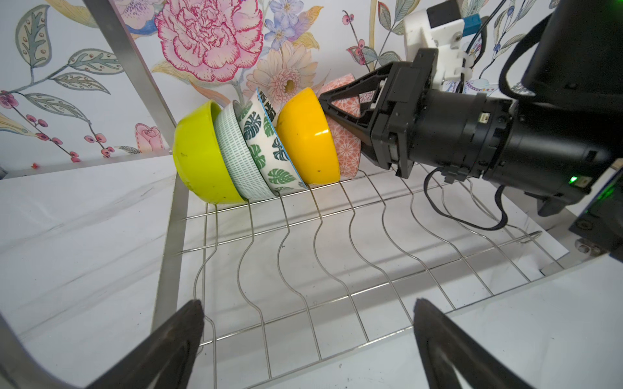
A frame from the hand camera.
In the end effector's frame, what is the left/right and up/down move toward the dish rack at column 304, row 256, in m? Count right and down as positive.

(-0.003, 0.094)

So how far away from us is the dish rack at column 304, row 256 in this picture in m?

0.257

